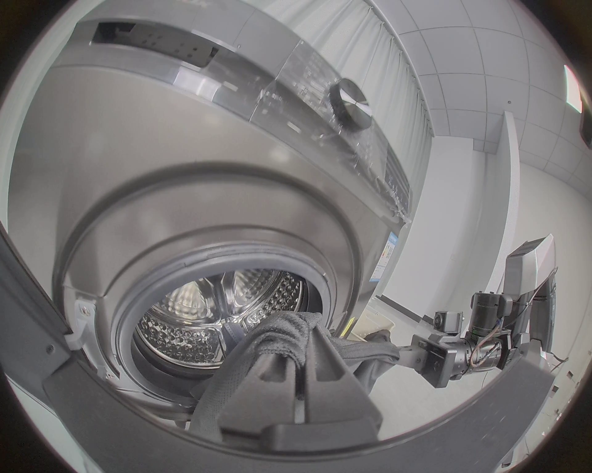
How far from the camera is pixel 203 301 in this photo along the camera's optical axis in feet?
1.44

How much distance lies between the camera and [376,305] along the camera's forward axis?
78.08 inches

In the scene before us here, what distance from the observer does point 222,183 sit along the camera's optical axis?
0.390 ft

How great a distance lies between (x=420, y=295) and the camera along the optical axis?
5.913ft

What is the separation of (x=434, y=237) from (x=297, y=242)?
99.01 inches

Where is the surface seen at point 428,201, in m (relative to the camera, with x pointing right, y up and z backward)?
(1.957, 0.515, -1.891)

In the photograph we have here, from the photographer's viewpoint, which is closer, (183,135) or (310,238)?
(183,135)

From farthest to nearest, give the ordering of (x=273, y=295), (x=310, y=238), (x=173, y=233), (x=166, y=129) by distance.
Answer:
(x=273, y=295), (x=310, y=238), (x=173, y=233), (x=166, y=129)

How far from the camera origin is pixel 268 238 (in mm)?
162

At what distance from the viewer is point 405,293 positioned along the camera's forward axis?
1.95 meters

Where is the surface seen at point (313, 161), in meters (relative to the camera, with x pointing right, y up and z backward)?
(0.017, 0.073, -0.145)

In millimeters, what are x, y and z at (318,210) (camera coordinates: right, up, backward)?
(27, 30, -184)

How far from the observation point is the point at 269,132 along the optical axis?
0.11 metres

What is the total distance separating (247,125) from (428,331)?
8.526 ft

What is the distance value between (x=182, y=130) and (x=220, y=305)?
52.6cm

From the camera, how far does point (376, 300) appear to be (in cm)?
216.3

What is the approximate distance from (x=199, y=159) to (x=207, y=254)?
7.6 centimetres

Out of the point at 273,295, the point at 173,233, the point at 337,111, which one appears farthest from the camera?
the point at 273,295

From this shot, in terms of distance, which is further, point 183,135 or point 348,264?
point 348,264

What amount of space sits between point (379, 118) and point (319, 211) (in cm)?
136.3

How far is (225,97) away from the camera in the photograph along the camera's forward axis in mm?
86

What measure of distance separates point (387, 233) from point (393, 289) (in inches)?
92.34

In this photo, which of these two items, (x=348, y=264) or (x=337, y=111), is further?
(x=348, y=264)
